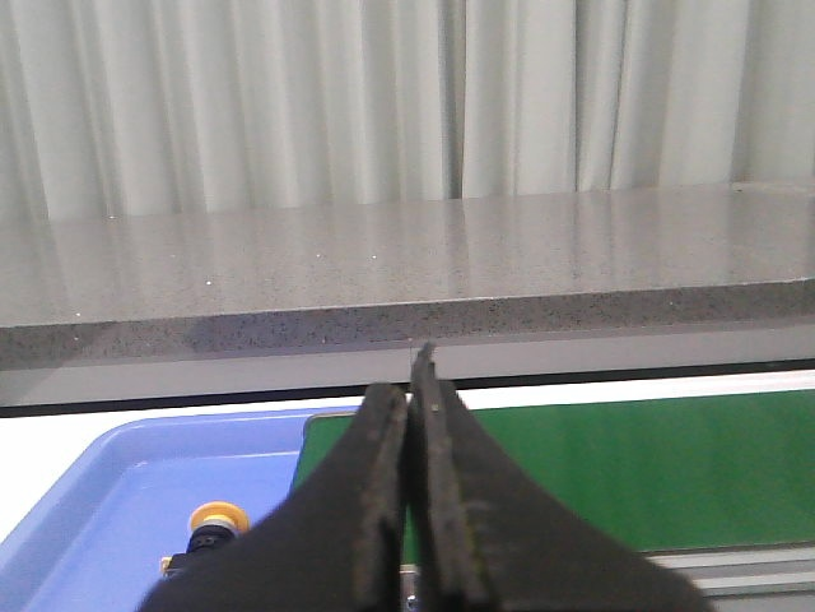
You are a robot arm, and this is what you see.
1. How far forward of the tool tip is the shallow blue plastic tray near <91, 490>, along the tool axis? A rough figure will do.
28cm
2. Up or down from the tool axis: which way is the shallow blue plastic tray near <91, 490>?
down
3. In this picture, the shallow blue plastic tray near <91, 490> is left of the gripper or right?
left
